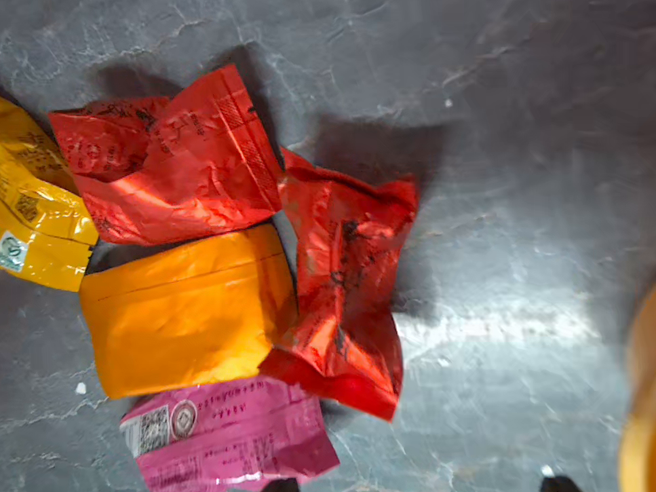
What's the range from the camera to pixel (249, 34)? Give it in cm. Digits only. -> 19.0
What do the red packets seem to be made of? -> They seem to be made of shiny foil or plastic film.
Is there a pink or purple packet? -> Yes, near the bottom.
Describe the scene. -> Several small, shiny packets in different colors lie close together on the left side of a dark gray, marbled surface. Two are red, and the others are yellow, orange and pinkish purple. Part of a rounded orange-tan object shows at the right edge.
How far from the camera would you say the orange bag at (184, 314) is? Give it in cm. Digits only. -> 20.4
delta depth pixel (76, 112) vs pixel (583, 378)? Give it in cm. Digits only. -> 3.3
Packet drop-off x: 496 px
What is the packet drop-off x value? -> The packet drop-off x value is 496 px.
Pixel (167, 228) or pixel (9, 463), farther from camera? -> pixel (9, 463)
